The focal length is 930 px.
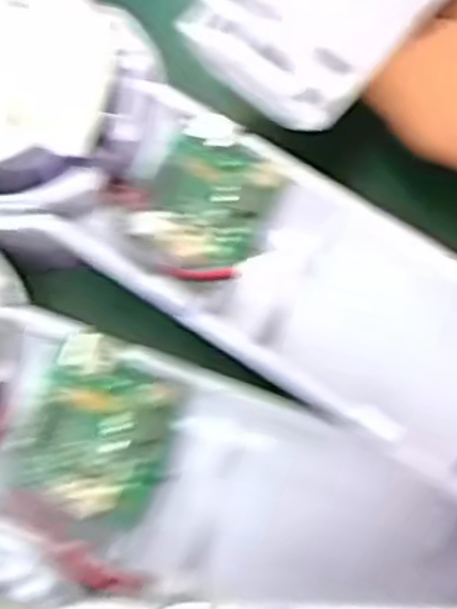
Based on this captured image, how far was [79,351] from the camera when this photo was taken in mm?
195

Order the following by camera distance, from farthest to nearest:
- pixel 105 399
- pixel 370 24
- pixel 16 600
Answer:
pixel 370 24 > pixel 105 399 > pixel 16 600

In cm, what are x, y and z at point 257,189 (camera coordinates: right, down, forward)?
(0.6, -2.5, 20.2)

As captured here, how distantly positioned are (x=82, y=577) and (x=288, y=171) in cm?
9.2

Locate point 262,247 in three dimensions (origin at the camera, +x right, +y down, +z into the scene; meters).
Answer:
(0.008, -0.013, 0.214)

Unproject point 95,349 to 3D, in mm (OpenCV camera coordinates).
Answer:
(-27, 9, 195)

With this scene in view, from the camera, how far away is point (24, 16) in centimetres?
20.3

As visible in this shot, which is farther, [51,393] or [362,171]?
[362,171]

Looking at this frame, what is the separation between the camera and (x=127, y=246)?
203 millimetres

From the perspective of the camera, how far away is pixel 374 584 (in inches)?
7.59

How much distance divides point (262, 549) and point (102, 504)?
34mm

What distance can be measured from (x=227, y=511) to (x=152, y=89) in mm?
95

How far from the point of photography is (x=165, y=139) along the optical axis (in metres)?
0.209

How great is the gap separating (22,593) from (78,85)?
105 mm

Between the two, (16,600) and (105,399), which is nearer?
(16,600)

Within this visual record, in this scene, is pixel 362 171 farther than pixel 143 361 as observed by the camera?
Yes

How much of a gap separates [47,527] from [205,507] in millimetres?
32

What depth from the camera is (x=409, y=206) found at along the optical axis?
235 millimetres

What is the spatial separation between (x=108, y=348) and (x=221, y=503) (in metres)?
0.040

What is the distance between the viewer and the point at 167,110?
0.690 feet

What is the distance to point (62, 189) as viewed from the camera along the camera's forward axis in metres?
0.207

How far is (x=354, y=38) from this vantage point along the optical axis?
0.703 ft

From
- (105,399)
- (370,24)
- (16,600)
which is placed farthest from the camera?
(370,24)
